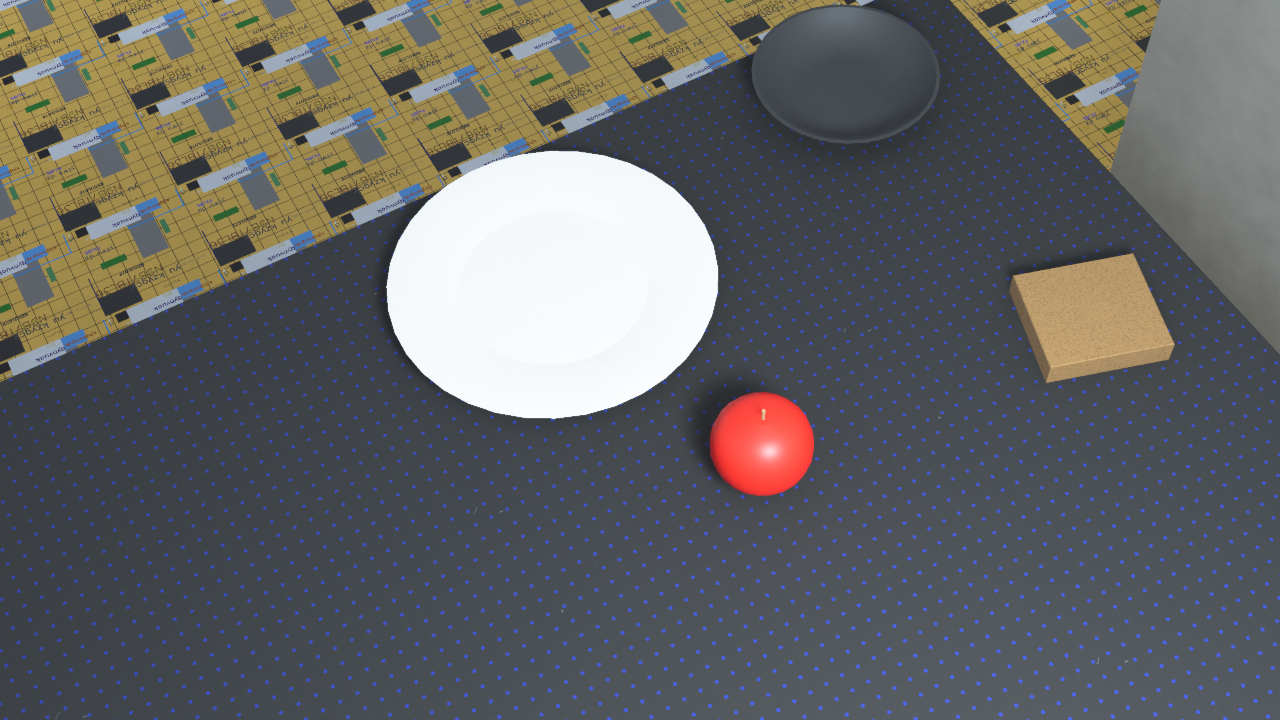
Q1. What depth does the camera see point column 284, row 213 at, in meters? Roughly is fine.
A1. The distance between the lens and point column 284, row 213 is 2.5 metres.

Q2. how much deeper in the frame is point column 175, row 190 than the plate at column 552, row 284
In meters, please. Roughly is fine.
A2. The extra depth of point column 175, row 190 over the plate at column 552, row 284 is 1.1 metres.

Q3. Give me the depth of the bowl at column 845, row 74. In meters, please. Roughly is fine.
A3. Looking through the camera, the bowl at column 845, row 74 is about 1.5 metres away.

Q4. Next: point column 497, row 363 or point column 1091, row 104, which is closer to the camera?
A4. Of point column 497, row 363 and point column 1091, row 104, the camera is closer to point column 497, row 363.

